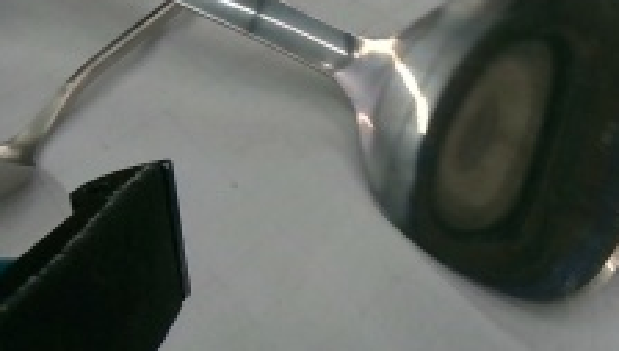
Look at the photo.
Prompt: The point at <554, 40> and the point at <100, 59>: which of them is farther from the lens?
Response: That's the point at <100, 59>.

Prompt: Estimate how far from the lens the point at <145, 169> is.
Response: Close to 0.087 meters.

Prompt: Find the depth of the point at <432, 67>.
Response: Around 0.189 meters.

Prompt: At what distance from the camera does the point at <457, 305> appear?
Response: Close to 0.159 meters.

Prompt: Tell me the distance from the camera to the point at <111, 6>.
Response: Close to 0.297 meters.

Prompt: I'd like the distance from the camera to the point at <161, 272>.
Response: About 0.090 meters.

